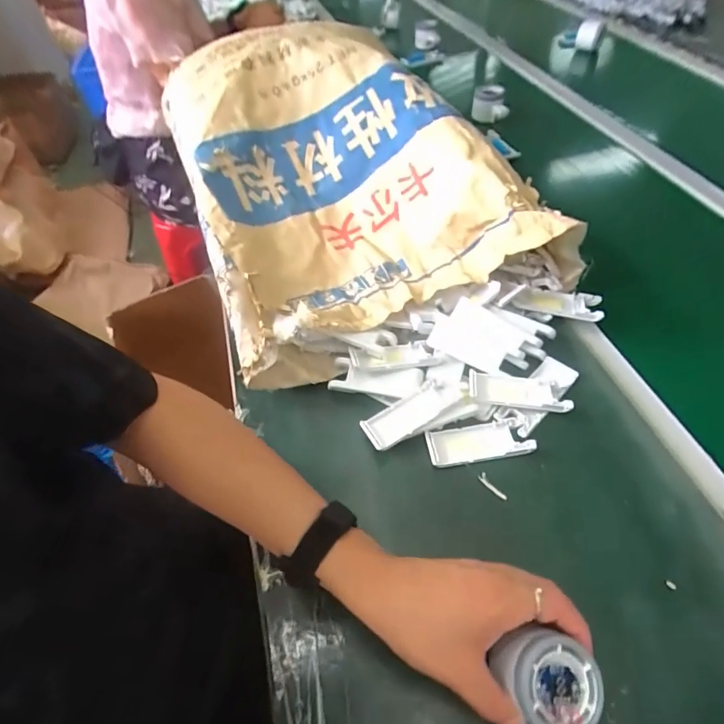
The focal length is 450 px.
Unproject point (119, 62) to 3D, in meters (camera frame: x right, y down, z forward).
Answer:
(-0.573, -0.706, 1.065)

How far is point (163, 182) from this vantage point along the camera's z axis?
4.033 ft

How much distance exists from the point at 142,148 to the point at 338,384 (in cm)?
106.6

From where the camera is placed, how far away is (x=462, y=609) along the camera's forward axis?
28.8 cm

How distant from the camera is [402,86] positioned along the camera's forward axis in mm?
633

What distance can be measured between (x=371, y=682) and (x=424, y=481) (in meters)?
0.181

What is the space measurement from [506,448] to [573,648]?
0.188 metres

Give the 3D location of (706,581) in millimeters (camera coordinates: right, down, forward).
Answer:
(282, 180, 369)

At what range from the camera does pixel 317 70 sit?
70.8 cm

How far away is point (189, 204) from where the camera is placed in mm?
1242

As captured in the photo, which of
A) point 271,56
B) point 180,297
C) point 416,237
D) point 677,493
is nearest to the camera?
point 677,493

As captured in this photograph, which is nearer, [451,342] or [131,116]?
[451,342]

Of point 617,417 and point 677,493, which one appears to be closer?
point 677,493

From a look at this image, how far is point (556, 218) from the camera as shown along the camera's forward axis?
494 millimetres

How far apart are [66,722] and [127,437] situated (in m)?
0.178

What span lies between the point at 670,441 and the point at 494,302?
23.1 centimetres

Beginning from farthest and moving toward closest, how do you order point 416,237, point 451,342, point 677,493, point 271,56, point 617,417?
point 271,56
point 416,237
point 451,342
point 617,417
point 677,493

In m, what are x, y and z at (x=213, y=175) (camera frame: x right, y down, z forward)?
(-0.210, -0.263, 0.638)

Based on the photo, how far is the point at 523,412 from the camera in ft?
1.559

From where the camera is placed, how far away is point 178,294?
1.061 m

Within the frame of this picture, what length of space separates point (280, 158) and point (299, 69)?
167mm

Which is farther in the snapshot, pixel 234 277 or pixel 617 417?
pixel 234 277

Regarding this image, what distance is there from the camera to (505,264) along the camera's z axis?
584mm
